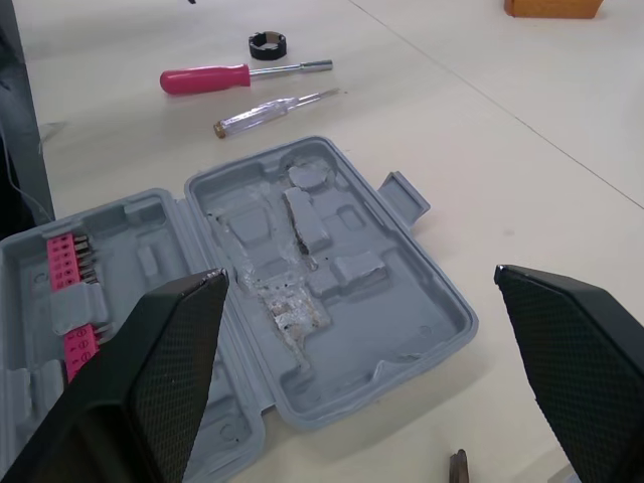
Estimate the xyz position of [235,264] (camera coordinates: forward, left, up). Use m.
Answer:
(0.264, 0.059, -0.014)

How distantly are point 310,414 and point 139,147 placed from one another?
0.924ft

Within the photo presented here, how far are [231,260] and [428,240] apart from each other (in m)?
0.138

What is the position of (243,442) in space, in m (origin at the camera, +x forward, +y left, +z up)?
(0.189, 0.040, -0.096)

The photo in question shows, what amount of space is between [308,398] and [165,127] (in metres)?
0.290

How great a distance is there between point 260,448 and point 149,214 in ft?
0.594

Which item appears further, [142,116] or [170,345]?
[142,116]

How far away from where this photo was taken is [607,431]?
63mm

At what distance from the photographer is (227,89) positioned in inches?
16.09

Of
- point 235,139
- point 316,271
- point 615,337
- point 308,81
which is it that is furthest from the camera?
point 308,81

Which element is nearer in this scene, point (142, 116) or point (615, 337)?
point (615, 337)

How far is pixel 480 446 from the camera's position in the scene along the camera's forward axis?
0.201m

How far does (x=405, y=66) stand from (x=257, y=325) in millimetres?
342

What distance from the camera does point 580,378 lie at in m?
0.069

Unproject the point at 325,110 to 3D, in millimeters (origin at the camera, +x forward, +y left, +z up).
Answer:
(388, 0, 129)

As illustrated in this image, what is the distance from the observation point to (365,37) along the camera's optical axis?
482 mm

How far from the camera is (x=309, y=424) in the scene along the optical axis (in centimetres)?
19.1

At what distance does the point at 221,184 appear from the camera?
30.7cm

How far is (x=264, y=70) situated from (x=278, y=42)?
50 millimetres

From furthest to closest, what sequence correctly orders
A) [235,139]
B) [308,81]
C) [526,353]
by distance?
[308,81], [235,139], [526,353]

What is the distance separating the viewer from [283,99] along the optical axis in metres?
0.388

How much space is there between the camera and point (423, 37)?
480 millimetres

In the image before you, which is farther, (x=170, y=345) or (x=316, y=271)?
(x=316, y=271)
